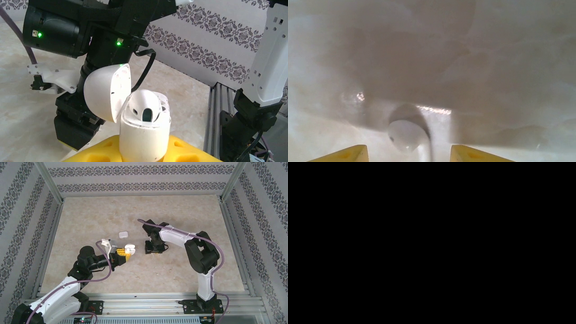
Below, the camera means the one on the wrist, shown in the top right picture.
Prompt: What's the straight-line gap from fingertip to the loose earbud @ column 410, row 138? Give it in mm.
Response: 11 mm.

